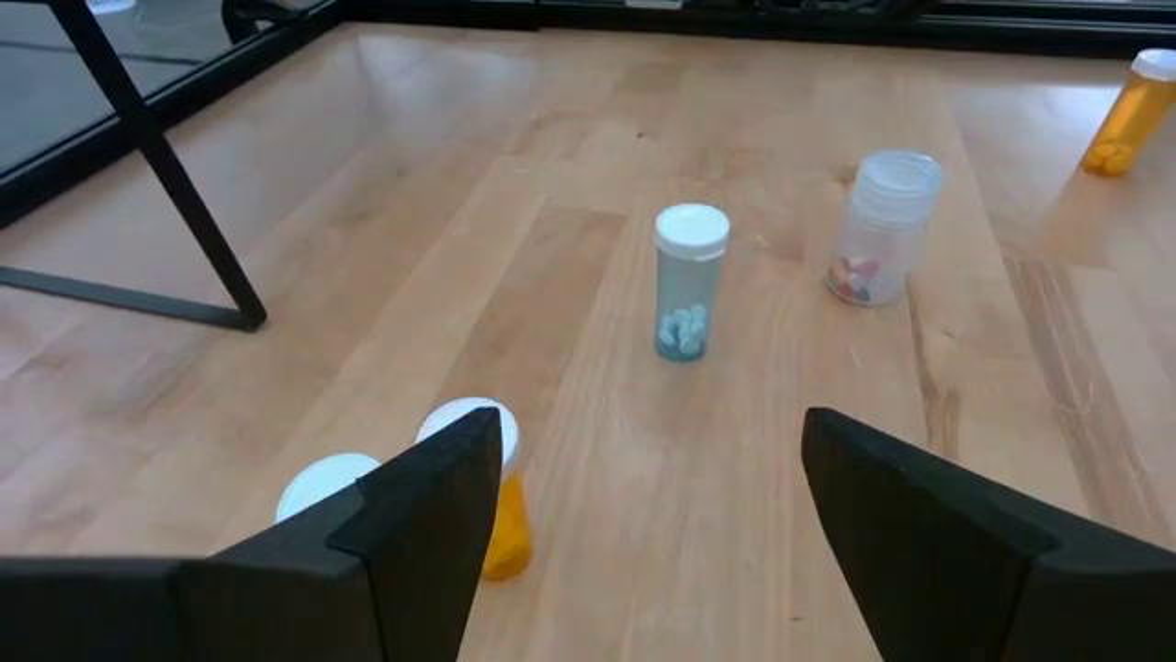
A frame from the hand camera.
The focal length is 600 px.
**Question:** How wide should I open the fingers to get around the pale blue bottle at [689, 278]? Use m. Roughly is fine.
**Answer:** 0.02 meters.

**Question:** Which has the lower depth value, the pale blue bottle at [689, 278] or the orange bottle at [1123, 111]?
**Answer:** The pale blue bottle.

